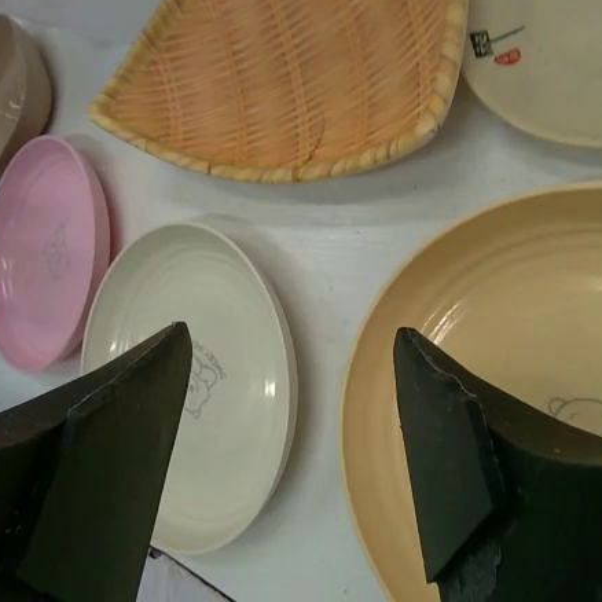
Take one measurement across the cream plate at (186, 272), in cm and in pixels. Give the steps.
Real size: about 18.9 cm
Opposite edges: (141, 238), (253, 517)
Apparent size = sqrt((253 - 141)^2 + (517 - 238)^2) = 301 px
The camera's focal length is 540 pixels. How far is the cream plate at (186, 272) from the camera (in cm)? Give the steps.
Depth = focal length * real size / apparent size = 540 * 18.9 / 301 = 33.9 cm
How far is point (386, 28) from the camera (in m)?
0.266
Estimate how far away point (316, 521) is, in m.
0.285
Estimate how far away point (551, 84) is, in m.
0.219
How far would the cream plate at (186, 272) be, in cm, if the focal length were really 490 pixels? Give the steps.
Depth = focal length * real size / apparent size = 490 * 18.9 / 301 = 30.8 cm
